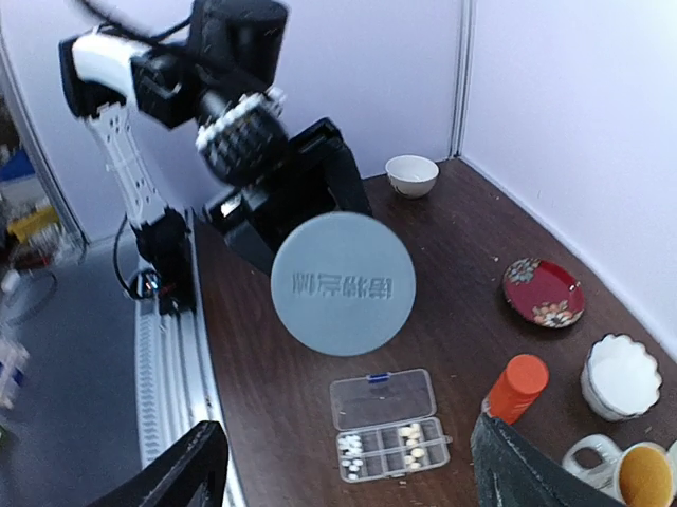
Query: If the camera can't move and both are equally far away, which of the grey bottle cap at (342, 277) or the red flowered plate at (540, 287) would need a more wide-angle setting to fill the picture?
Result: the red flowered plate
Query: The red flowered plate at (540, 287) never gets reached by a sideways scan starting at the image centre if the scan goes which way, right or left?
Result: left
Query: The red flowered plate at (540, 287) would fall on which page of a book spread, left or right, if the image is printed as-is?
Result: right
Query: With a close-up lens at one fixed working distance, which of the grey bottle cap at (342, 277) or the red flowered plate at (540, 287) would take more scanning to image completely?
Result: the red flowered plate
